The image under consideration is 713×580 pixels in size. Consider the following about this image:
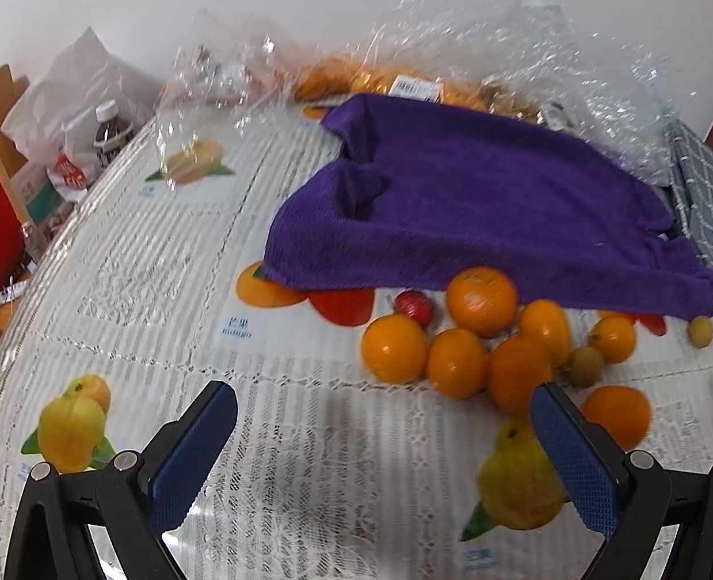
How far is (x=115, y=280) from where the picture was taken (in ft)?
0.679

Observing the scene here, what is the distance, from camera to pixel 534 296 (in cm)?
20.9

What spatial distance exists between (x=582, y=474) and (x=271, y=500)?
12.7cm

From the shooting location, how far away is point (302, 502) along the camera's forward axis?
0.448 ft

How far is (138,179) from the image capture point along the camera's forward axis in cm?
27.4

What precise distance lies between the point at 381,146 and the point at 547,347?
9.12 inches

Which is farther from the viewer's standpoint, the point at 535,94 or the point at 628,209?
the point at 535,94

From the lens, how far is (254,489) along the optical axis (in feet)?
0.456

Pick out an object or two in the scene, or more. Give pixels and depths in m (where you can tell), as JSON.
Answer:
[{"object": "small red fruit", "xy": [414, 306], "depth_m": 0.190}, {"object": "fruit-printed tablecloth", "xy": [160, 322], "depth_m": 0.190}, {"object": "dark bottle", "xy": [111, 132], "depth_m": 0.332}, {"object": "purple towel", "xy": [476, 207], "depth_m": 0.267}, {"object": "white plastic bag", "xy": [73, 97]}]

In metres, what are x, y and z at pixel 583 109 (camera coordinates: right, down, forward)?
(0.270, -0.221, 0.323)

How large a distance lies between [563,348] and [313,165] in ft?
0.797

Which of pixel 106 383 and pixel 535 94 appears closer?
pixel 106 383

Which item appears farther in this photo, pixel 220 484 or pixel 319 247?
pixel 319 247

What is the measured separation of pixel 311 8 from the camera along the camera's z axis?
0.378 meters

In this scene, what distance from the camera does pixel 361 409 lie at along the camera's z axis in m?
0.169

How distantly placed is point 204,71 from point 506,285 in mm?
343

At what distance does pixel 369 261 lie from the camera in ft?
0.674

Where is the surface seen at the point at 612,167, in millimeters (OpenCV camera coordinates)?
(286, -138, 305)
